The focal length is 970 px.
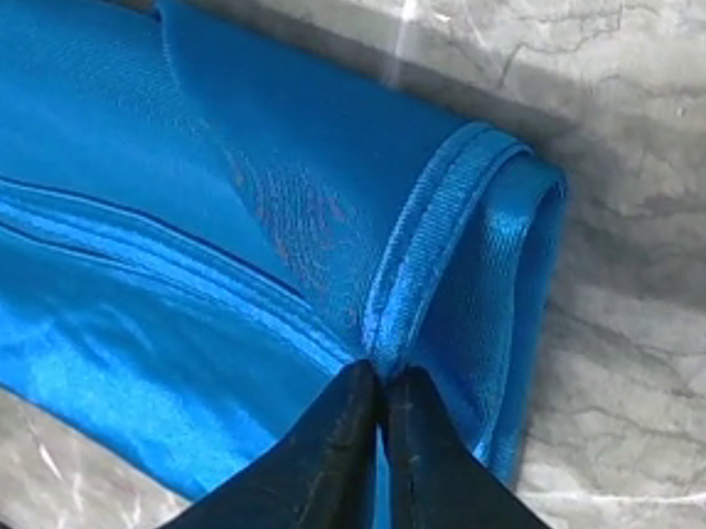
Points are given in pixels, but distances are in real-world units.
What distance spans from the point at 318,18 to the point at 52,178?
0.278ft

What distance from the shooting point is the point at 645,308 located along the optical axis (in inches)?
5.91

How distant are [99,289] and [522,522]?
0.184 meters

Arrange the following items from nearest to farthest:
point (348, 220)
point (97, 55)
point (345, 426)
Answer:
1. point (345, 426)
2. point (348, 220)
3. point (97, 55)

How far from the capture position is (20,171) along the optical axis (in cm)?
21.7

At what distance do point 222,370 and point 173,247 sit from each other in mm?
47

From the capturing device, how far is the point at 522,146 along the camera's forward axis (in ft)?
0.445

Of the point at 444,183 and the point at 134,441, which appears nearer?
the point at 444,183

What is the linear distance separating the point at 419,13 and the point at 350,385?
55mm

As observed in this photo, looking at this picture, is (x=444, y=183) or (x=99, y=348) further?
(x=99, y=348)

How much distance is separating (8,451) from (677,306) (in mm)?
344

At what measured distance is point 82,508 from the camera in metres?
0.408

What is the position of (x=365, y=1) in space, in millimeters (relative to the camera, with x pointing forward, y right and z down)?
(145, 2, -39)

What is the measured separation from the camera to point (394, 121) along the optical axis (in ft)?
0.464

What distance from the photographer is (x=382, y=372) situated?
0.482ft

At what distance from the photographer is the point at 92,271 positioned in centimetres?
24.3

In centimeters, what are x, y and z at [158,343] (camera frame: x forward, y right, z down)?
(25.1, -4.9, 2.0)

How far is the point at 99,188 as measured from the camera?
0.202 meters

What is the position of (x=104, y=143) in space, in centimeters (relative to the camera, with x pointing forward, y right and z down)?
(18.6, -4.7, -2.3)

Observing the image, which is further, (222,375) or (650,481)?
(222,375)

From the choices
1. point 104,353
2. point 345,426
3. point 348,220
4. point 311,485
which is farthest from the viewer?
point 104,353

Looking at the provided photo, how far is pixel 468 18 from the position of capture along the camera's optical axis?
13.6 cm
